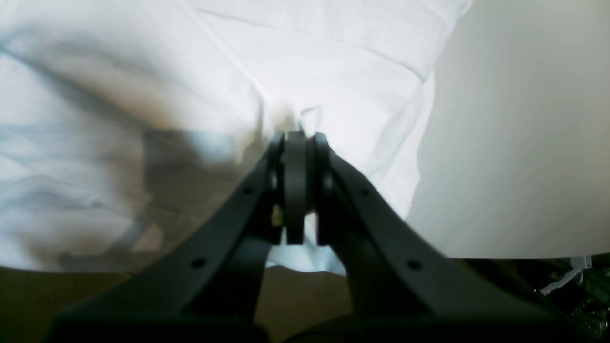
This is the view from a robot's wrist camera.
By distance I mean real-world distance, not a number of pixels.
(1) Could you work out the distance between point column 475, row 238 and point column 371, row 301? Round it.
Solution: Just about 24 centimetres.
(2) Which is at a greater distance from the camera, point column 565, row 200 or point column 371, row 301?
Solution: Looks like point column 565, row 200.
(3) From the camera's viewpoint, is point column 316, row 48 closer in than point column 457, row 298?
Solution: no
